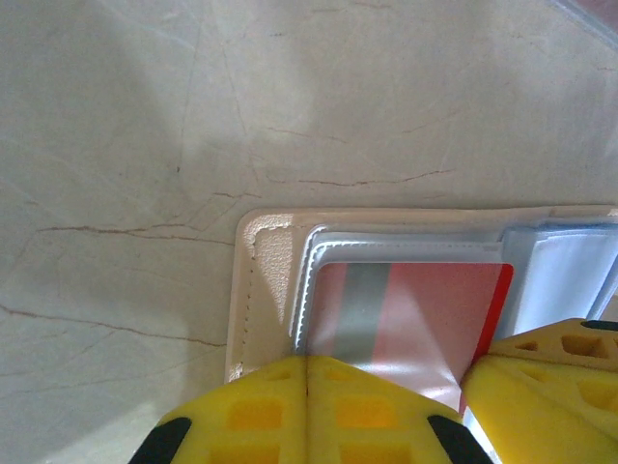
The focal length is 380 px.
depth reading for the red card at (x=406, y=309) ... 3.8 inches
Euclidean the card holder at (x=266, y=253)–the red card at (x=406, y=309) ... 1.6 inches
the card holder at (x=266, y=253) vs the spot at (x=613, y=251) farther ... the spot at (x=613, y=251)
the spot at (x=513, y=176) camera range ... 4.3 inches
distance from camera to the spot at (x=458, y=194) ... 4.0 inches
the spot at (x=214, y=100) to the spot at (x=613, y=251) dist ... 6.4 inches
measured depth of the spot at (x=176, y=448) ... 2.2 inches
